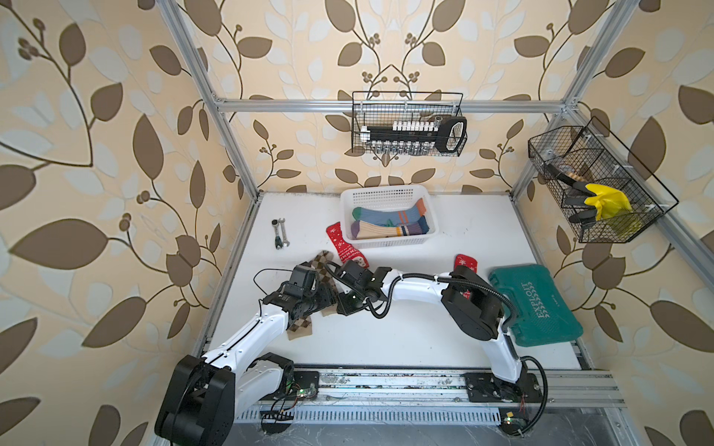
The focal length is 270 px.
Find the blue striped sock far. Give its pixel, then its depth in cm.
(418, 209), 109.5 cm
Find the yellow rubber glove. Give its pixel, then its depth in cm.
(611, 203), 69.8 cm
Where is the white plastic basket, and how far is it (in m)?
(371, 216), 1.129 m
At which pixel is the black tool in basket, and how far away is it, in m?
(588, 214), 0.646 m
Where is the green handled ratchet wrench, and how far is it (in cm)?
(279, 244), 104.3 cm
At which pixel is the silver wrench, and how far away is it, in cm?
(281, 221), 113.3 cm
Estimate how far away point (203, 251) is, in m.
0.911
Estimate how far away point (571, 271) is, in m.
0.926
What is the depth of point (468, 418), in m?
0.708
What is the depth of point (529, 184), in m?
1.188
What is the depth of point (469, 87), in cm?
89.9
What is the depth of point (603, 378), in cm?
77.8
